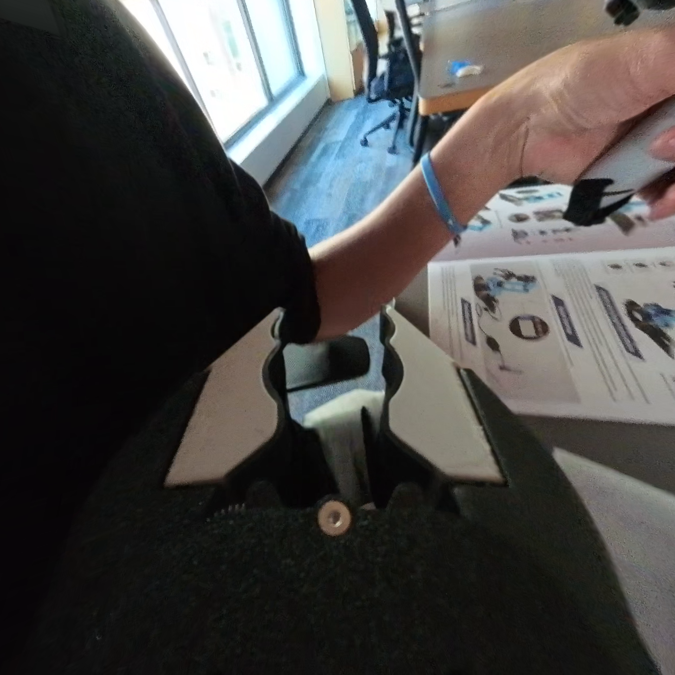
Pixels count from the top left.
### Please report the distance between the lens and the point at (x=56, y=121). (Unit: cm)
12 centimeters.

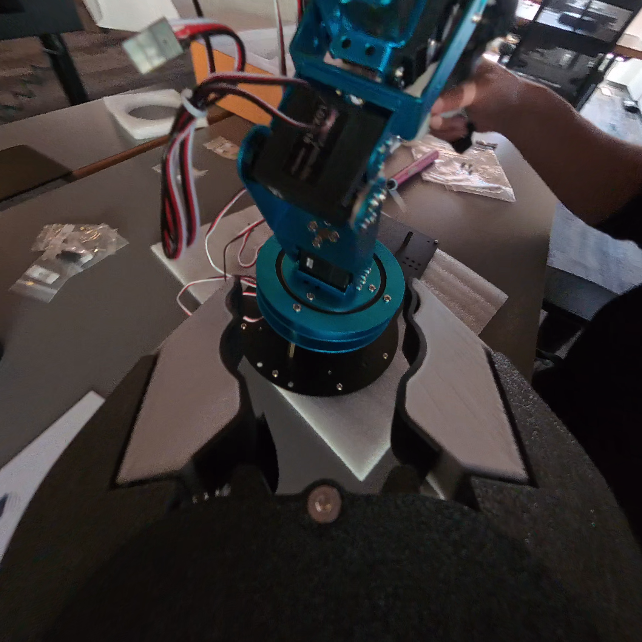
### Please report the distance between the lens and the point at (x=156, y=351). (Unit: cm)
9 centimeters.

